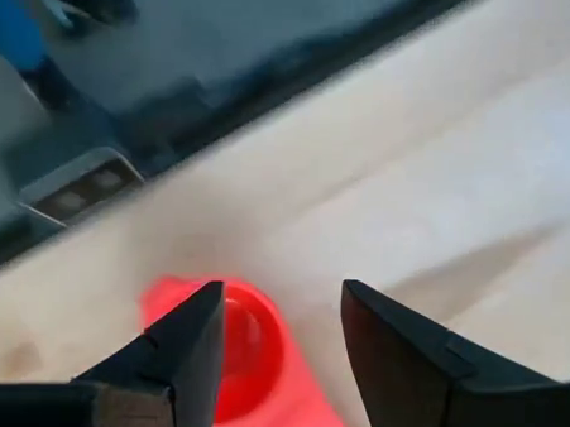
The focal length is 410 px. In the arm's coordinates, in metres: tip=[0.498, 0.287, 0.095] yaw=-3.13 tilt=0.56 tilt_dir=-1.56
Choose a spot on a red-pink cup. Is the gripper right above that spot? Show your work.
Red-pink cup: pixel (244, 339)
Spot straight below the gripper: (274, 302)
Offset right in the picture ≈ -0.012 m
Offset up in the picture ≈ -0.016 m
Picture right, in the arm's axes = (cos(yaw), sin(yaw)) = (cos(-3.13), sin(-3.13)) = (-1.000, -0.012)
Picture up, in the arm's axes = (-sin(yaw), cos(yaw)) = (0.012, -1.000)
Move = offset right × picture right + offset up × picture up = -0.012 × (-1.000, -0.012) + (-0.016) × (0.012, -1.000) = (0.012, 0.016) m
Goal = tip + move = (0.498, 0.287) + (0.012, 0.016) = (0.510, 0.303) m
Length of the move = √(0.012² + 0.016²) = 0.02000 m
Lined up (within 0.02 m)? 0.02000 ≥ 0.02, so no
